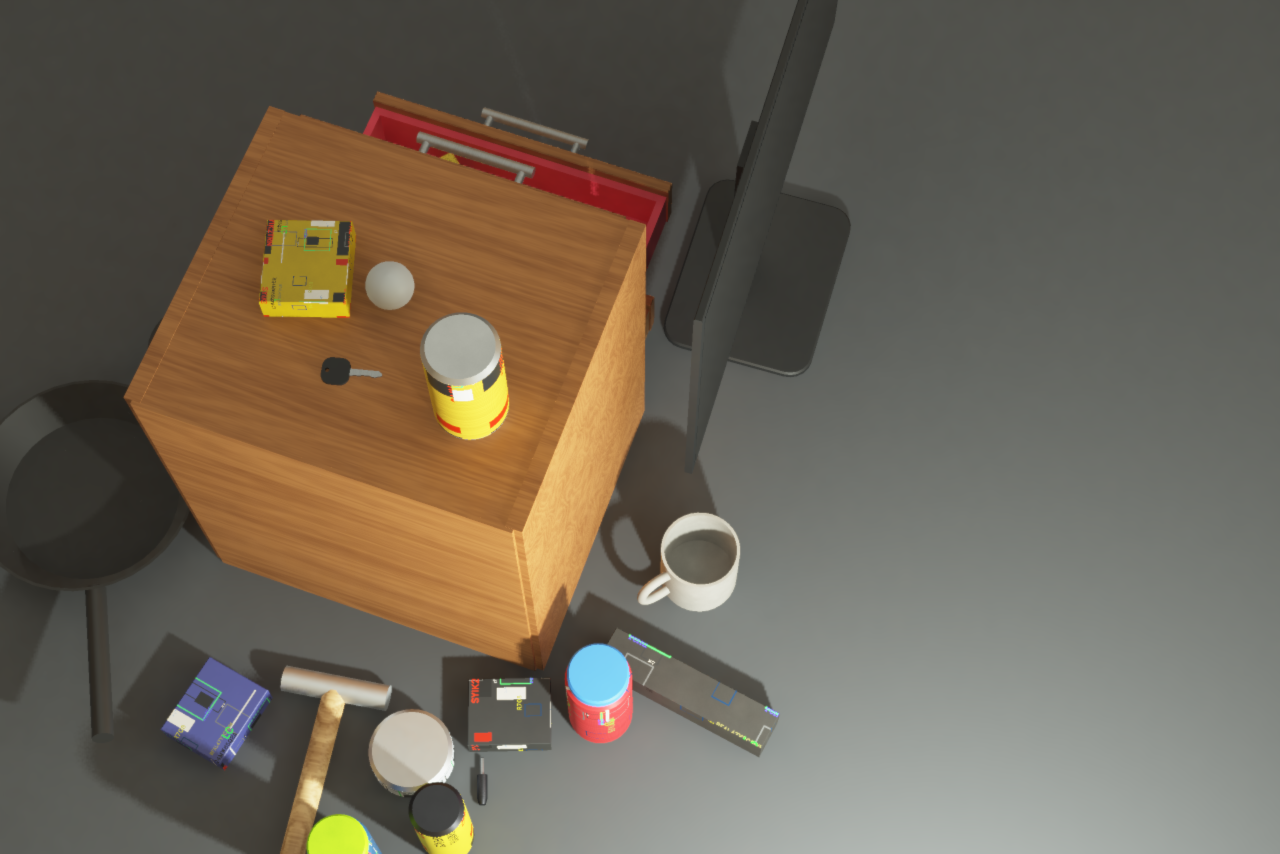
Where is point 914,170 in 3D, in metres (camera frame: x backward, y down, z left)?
(-2.311, -0.297, -0.318)

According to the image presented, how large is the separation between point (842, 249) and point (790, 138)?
19.8 centimetres

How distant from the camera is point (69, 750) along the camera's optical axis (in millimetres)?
2044

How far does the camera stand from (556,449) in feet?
5.648

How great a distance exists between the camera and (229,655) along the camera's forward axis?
208.3 cm

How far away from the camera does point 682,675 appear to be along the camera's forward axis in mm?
2033

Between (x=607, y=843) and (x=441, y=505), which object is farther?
(x=607, y=843)

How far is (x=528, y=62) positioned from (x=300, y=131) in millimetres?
580

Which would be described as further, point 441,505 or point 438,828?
point 438,828

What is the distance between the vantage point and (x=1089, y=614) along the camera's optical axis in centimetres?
210.2

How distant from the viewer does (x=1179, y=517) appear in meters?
2.145

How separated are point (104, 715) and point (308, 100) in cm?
77.6

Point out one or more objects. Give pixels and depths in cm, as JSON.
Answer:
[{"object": "box", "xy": [217, 713], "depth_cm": 202.8}]

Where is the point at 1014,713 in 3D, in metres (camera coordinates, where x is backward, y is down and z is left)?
(-2.060, 0.296, -0.387)

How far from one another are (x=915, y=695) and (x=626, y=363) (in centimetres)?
46.7

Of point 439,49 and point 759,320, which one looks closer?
point 759,320

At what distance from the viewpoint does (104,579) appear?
2093 millimetres

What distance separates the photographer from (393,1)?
2401mm
